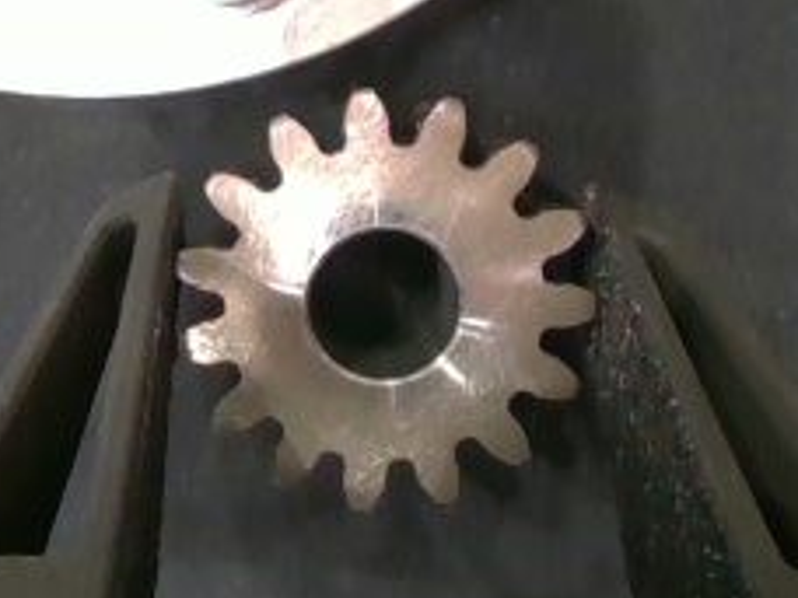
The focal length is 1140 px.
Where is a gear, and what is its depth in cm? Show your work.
Pixel: (393, 190)
Edge pixels: (367, 91), (403, 460)
Size in the image = √((403 − 367)² + (460 − 91)²) = 371 px
True size ≈ 3.9 cm
Depth = focal length × true size ÷ size in the image = 1140 × 3.9 ÷ 371 = 12.0 cm
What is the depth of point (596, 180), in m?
0.13
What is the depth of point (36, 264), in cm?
13.5
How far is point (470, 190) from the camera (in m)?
0.12
